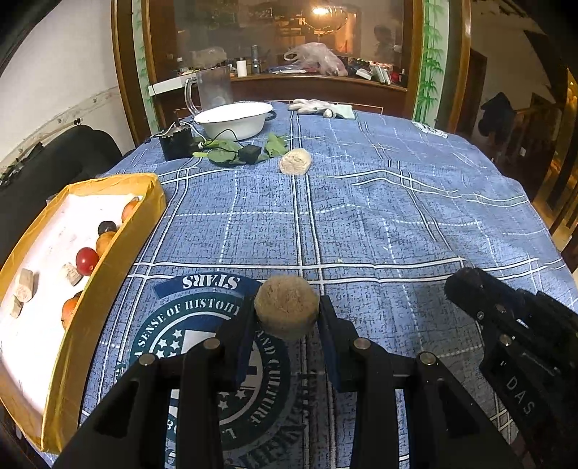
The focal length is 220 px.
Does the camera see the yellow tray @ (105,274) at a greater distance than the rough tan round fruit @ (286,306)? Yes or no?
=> yes
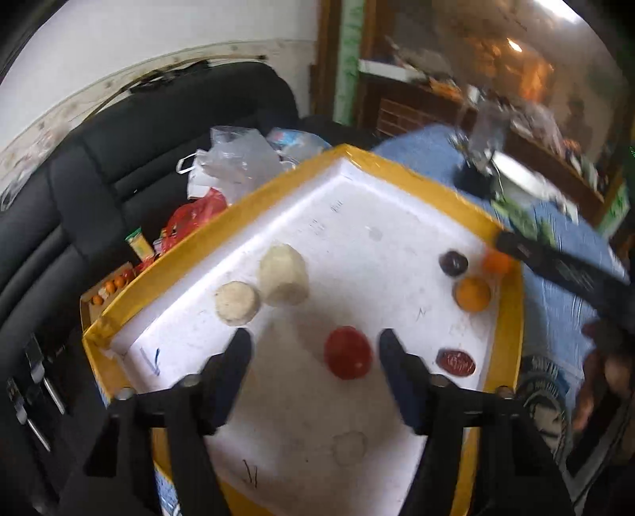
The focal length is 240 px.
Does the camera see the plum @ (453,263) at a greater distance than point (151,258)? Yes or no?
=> no
